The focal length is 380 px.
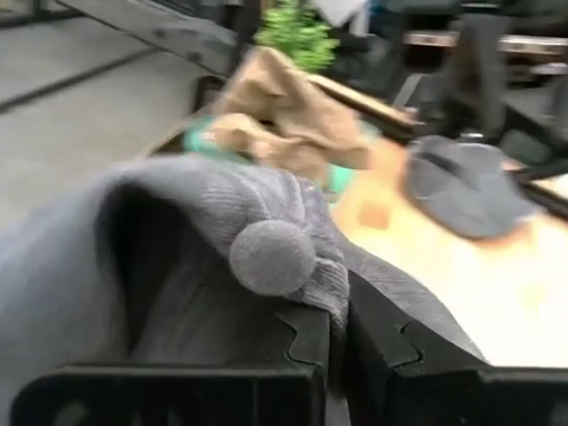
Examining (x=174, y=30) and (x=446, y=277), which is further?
(x=174, y=30)

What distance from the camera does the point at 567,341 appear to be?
18.61 inches

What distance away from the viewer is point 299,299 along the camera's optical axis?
8.0 centimetres

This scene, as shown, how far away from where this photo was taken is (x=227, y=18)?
3.105 metres

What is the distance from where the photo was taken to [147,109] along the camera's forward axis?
2252 millimetres

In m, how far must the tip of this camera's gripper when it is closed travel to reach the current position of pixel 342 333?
0.029

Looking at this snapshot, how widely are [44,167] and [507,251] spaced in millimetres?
1742

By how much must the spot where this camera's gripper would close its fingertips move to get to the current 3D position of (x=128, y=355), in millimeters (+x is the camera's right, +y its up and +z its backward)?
(-61, -23, -8)

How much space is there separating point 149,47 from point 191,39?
435 millimetres

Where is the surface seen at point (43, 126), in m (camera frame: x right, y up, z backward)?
(-1.142, 0.413, -1.845)

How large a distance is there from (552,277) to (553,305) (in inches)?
2.91

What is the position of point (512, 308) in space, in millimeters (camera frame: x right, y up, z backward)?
(300, -125, -489)

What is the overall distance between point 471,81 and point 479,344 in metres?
0.297

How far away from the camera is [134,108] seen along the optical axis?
2.221 m

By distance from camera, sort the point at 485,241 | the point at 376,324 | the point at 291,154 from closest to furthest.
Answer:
the point at 376,324 → the point at 291,154 → the point at 485,241

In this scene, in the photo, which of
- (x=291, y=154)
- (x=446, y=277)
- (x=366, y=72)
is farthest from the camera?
(x=366, y=72)

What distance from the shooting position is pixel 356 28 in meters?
3.115

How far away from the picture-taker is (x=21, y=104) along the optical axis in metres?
1.921

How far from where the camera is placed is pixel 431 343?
0.062 meters

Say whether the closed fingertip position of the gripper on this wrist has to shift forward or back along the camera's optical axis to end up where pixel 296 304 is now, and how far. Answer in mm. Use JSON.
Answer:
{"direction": "back", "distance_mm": 31}

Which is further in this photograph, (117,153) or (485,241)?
(117,153)

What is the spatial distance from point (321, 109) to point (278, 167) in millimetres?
79

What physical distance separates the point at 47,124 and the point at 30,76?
493 millimetres

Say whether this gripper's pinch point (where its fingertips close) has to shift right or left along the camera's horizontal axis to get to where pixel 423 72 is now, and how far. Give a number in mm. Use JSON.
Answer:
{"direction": "right", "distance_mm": 103}

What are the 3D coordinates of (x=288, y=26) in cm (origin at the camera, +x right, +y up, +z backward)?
(0.7, 31.0, -63.9)

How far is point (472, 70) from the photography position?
0.274 meters
